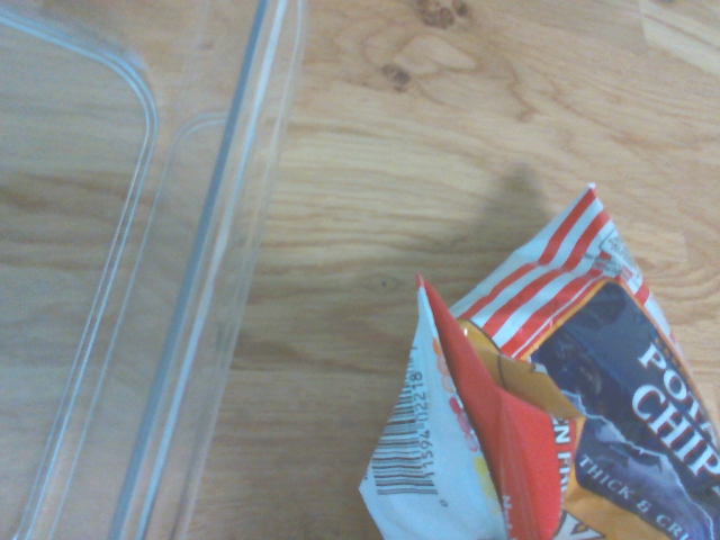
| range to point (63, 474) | 18 cm |
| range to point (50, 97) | 21 cm |
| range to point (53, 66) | 21 cm |
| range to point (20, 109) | 20 cm |
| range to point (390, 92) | 26 cm |
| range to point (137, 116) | 22 cm |
